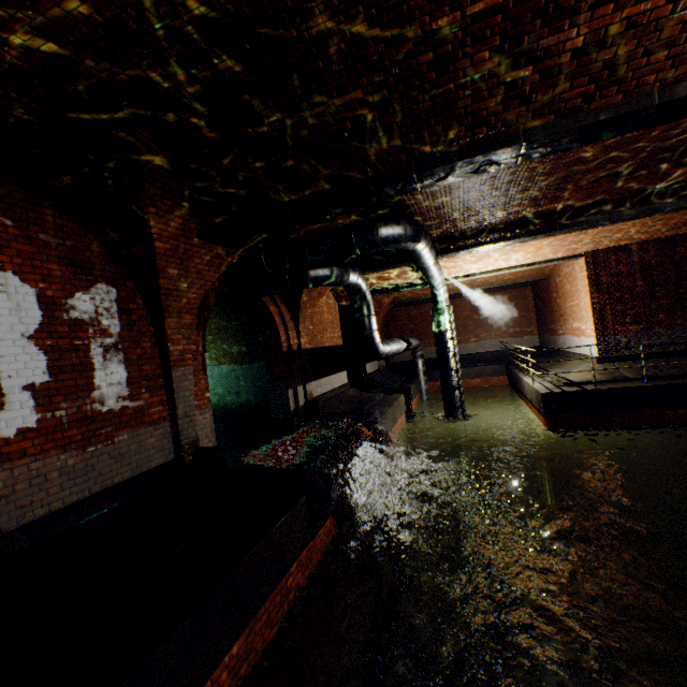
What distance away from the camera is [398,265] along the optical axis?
9672 mm

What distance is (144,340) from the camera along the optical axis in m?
5.68

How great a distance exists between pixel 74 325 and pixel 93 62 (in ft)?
10.6

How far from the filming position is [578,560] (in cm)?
988

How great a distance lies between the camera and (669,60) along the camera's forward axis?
3260 mm

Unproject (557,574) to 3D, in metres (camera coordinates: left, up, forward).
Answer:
(-6.02, -6.50, 9.66)

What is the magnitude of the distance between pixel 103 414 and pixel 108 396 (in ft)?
0.87

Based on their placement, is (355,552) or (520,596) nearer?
(355,552)

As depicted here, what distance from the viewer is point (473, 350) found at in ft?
75.0

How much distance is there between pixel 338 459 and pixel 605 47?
25.7 feet

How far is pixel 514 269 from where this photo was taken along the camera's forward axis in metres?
13.2

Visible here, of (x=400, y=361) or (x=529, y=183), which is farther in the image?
(x=400, y=361)

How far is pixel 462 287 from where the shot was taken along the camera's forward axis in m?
18.0

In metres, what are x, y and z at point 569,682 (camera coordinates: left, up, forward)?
(-4.74, -7.10, 7.20)

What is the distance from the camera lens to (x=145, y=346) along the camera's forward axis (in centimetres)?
569

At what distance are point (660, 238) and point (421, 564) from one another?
13.1 meters

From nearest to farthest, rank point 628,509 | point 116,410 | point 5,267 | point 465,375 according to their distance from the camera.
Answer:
point 5,267
point 116,410
point 628,509
point 465,375

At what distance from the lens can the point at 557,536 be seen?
1060cm

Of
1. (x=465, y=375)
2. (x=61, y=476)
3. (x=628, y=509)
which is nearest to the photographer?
(x=61, y=476)

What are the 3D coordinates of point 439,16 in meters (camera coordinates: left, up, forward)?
(-0.77, 2.62, 2.76)

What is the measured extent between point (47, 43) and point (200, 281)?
388cm

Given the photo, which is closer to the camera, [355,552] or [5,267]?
[5,267]

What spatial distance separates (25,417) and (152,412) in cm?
175
